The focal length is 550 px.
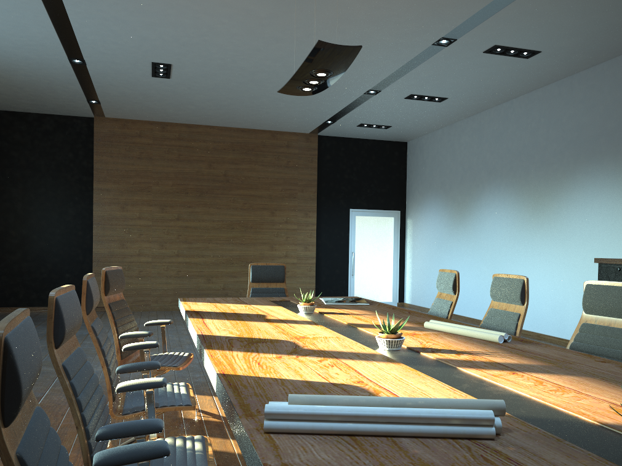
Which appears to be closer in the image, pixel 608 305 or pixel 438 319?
pixel 608 305

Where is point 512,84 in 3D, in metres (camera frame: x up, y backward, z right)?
(2.15, -8.01, 2.93)

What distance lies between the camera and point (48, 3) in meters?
5.65

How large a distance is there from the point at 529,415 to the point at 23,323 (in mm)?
1414

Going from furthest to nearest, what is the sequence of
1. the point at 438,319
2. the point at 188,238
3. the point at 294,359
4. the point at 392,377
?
the point at 188,238
the point at 438,319
the point at 294,359
the point at 392,377

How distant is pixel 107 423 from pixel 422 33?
543 cm

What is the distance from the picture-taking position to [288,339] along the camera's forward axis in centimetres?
287

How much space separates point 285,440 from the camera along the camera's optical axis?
1.36 meters

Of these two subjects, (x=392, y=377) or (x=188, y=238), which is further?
(x=188, y=238)

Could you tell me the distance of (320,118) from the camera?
33.7ft

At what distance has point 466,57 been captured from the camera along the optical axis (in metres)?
6.94

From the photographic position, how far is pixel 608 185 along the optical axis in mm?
6860

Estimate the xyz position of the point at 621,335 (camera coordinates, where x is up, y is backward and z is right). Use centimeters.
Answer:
(-58, -304, 175)

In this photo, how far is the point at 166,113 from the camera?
33.2ft

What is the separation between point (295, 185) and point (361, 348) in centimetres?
901

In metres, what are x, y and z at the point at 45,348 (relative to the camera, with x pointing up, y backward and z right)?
(-1.42, -6.61, -3.24)

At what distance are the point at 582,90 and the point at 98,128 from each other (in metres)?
8.24

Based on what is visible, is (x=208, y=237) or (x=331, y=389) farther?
(x=208, y=237)

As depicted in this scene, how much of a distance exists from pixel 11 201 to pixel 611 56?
9.92m

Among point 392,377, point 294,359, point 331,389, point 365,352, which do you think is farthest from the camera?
point 365,352

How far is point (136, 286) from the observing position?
34.7 feet

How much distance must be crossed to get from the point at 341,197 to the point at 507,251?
417cm

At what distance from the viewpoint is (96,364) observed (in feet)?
18.9
